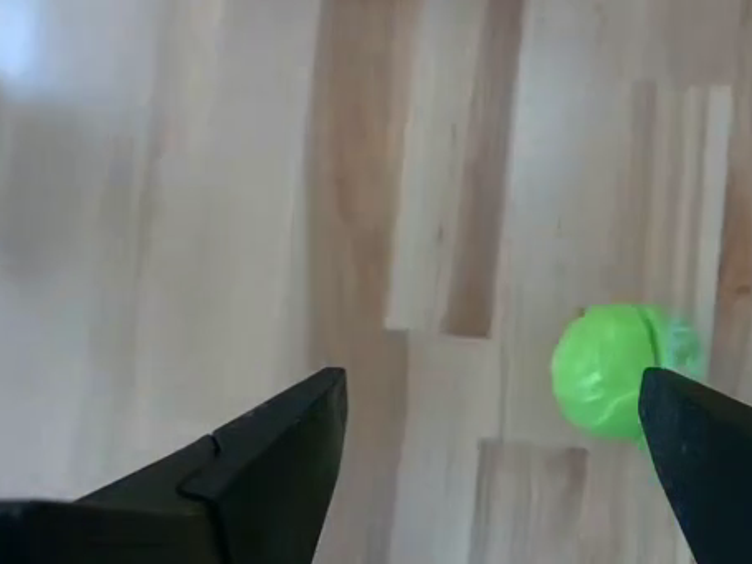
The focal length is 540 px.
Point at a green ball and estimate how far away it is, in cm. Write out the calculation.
Pixel: (623, 339)
Edges: (571, 423), (666, 314)
Size in the image = sqrt((666 - 571)^2 + (423 - 314)^2) = 145 px
Real size ≈ 5.1 cm
Distance = focal length * real size / size in the image = 540 * 5.1 / 145 = 19.0 cm
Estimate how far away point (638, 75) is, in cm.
22.5
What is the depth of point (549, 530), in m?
0.22
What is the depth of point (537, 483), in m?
0.22
